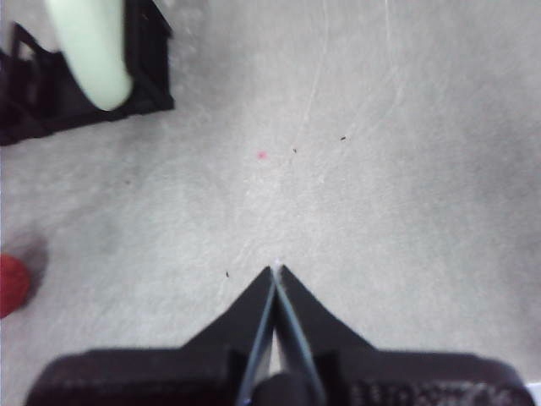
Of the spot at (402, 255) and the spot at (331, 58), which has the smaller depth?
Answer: Of the spot at (402, 255) and the spot at (331, 58), nearest the camera position is the spot at (402, 255).
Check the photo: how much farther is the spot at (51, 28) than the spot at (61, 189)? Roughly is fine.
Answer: The distance from the camera to the spot at (51, 28) exceeds that to the spot at (61, 189) by 84 millimetres.
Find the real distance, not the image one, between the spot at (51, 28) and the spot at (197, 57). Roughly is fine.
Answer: In the real scene, the spot at (51, 28) and the spot at (197, 57) are separated by 239 millimetres, point to point.
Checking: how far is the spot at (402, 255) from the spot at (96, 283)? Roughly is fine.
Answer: The estimated distance from the spot at (96, 283) to the spot at (402, 255) is 314 millimetres.
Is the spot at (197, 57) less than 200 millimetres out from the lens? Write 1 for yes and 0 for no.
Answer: 0
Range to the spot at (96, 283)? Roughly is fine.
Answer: In camera coordinates, the spot at (96, 283) has a depth of 406 millimetres.
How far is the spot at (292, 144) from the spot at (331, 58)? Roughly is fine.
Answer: The distance of the spot at (292, 144) from the spot at (331, 58) is about 111 millimetres.
